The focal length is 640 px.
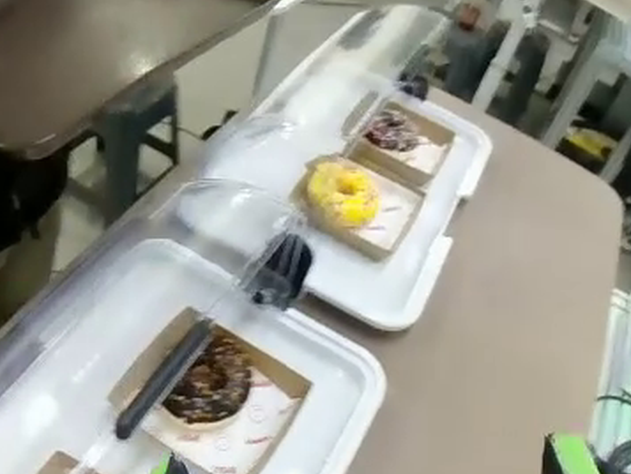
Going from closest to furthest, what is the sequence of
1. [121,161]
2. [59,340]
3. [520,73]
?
[59,340]
[121,161]
[520,73]

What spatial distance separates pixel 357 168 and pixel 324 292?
0.225 meters

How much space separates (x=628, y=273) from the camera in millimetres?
2378

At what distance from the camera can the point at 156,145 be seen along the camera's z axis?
197.0 centimetres

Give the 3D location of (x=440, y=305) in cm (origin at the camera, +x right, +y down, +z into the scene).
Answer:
(14.8, 7.9, 74.1)

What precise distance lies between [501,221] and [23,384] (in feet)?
2.137

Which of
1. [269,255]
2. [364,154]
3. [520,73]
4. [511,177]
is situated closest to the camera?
[269,255]

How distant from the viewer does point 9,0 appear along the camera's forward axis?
1.877 feet

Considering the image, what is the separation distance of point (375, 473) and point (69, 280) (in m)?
0.345

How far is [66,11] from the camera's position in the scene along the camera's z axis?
22.46 inches

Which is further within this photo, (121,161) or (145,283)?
(121,161)

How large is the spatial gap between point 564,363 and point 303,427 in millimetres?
356

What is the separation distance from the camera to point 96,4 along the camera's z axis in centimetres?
59.3

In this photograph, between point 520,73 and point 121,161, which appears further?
point 520,73

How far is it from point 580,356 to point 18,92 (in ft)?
2.255

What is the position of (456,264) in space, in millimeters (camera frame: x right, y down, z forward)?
(178, 34, 795)

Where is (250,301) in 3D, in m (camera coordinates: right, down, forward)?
(-0.066, 0.065, 0.641)

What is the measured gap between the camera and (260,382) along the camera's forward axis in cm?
59.2

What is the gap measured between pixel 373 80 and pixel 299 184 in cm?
14.9

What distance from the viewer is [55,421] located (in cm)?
51.7

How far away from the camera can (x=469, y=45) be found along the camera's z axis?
8.396 ft

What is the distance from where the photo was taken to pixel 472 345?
714 mm

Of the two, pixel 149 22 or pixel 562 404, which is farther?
pixel 562 404
